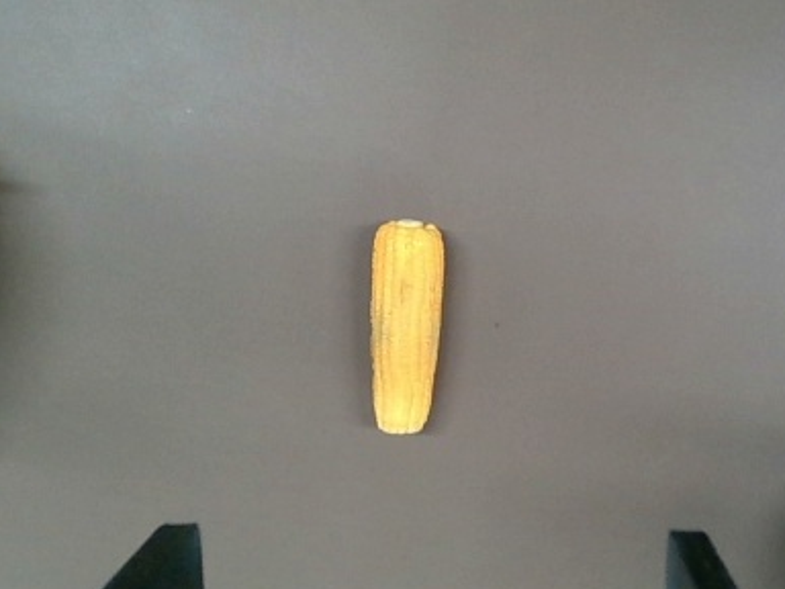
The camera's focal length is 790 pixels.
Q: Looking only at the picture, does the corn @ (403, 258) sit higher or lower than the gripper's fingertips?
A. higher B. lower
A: A
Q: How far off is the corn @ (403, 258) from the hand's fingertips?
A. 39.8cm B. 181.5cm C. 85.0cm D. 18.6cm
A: A
